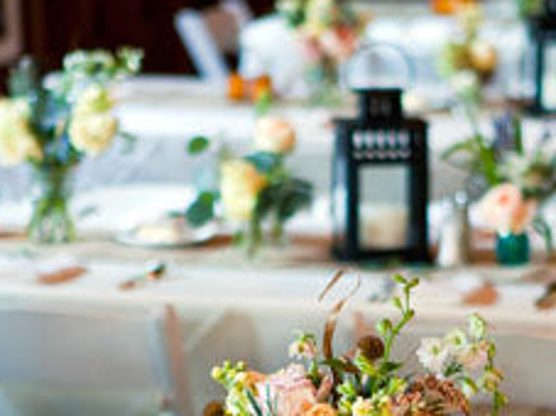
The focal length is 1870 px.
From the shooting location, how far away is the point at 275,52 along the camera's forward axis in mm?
7688

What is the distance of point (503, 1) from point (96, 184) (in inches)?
152

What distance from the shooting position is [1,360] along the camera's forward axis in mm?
3463

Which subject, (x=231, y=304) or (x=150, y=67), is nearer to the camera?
(x=231, y=304)

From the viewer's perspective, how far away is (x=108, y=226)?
180 inches

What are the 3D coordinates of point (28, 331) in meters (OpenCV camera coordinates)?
(-0.45, 0.22, 3.40)

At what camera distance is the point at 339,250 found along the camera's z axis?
4.12 metres

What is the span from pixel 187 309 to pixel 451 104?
2.43 meters

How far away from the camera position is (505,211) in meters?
3.90

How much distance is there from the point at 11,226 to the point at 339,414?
2651mm

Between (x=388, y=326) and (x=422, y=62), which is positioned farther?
(x=422, y=62)

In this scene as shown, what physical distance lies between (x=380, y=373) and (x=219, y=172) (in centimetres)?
214

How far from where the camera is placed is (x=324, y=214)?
15.9 feet

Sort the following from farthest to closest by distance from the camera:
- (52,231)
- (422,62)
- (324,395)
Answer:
(422,62), (52,231), (324,395)

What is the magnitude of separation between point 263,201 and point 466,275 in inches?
18.6

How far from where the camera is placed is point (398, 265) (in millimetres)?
4059

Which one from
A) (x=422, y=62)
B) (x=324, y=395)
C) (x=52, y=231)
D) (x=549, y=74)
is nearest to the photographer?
(x=324, y=395)

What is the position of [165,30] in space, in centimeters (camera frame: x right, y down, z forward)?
(-58, -92, 980)

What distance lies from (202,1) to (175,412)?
691 centimetres

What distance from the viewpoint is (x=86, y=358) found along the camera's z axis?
11.4 feet

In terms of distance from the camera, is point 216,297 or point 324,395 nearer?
point 324,395

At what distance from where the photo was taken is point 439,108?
6.10m

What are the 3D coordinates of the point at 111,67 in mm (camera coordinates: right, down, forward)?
(-354, -299, 4013)
